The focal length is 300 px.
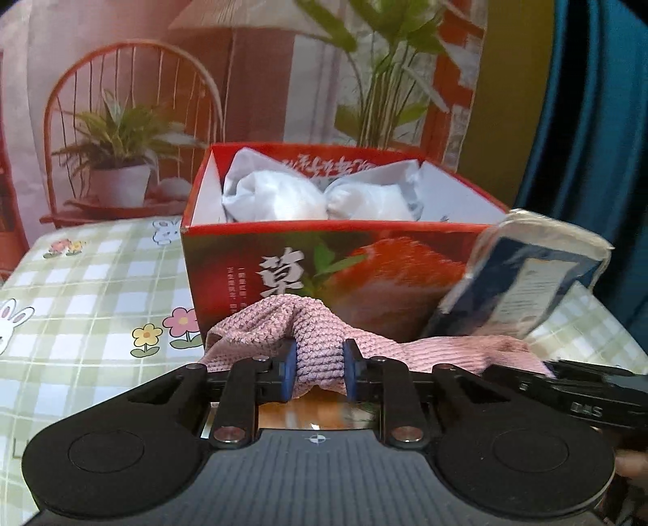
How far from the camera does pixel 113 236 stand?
1.232 ft

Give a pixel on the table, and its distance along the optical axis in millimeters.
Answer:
(81, 283), 291 millimeters

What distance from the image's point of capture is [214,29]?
35.6 cm

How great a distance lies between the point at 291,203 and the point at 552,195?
2.301 feet

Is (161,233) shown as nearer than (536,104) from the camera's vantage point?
Yes

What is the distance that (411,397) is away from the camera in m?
0.074

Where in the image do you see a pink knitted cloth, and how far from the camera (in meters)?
(320, 344), 0.133 meters

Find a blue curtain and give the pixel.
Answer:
(587, 121)

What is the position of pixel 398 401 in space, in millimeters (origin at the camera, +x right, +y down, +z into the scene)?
(20, 35, 73)

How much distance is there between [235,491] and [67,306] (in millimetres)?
354

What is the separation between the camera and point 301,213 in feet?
0.970

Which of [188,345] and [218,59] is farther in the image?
[218,59]

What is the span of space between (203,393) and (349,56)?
543mm

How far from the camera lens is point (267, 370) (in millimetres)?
99

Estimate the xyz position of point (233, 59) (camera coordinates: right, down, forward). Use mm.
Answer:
(-145, -348, 399)

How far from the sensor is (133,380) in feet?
0.712

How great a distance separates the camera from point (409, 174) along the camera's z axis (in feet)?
1.293

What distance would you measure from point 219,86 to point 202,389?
0.503 m

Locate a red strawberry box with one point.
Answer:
[324,267]

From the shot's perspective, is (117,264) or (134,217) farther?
(134,217)

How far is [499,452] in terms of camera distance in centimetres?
4.7
